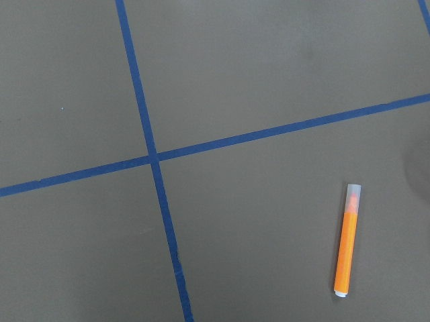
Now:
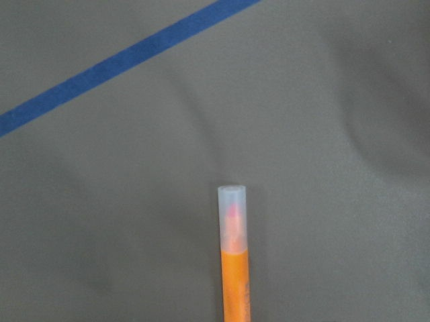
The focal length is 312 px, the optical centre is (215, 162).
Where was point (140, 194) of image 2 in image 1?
[308, 180]
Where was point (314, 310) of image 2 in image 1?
[379, 261]
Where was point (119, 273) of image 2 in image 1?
[289, 216]
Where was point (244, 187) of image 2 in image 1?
[357, 188]
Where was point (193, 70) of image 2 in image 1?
[343, 132]
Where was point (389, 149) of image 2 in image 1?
[422, 187]
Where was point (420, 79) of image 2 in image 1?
out of view
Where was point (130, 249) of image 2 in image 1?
[298, 205]
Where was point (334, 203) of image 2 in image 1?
[395, 207]
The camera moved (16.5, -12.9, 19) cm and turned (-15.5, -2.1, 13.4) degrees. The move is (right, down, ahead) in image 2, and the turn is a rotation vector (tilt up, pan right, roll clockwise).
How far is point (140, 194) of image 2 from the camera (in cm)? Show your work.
Match in image 1: (308, 180)
Lens distortion: small
Corrected for the turn = (308, 180) rotated by (15.5, 2.1, -13.4) degrees = (315, 70)
Disparity in x = 315 − 140 = 175 px
Pixels from centre = 315 − 215 = 100 px
Depth = (focal length × move right − pixels from centre × move ahead) / disparity = (312 × 16.5 − 100 × 19) / 175 = (5148 − 1900) / 175 = 3248 / 175 = 18.6 cm
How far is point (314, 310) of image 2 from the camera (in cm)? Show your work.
Match in image 1: (379, 261)
Lens distortion: small
Corrected for the turn = (379, 261) rotated by (15.5, 2.1, -13.4) degrees = (397, 134)
Disparity in y = 134 − 310 = -176 px
Pixels from centre = 134 − 162 = -28 px
Depth = (focal length × move down − pixels from centre × move ahead) / disparity = (312 × (-12.9) − (-28) × 19) / (-176) = (-4024.8 − (-532)) / (-176) = -3492.8 / (-176) = 19.8 cm
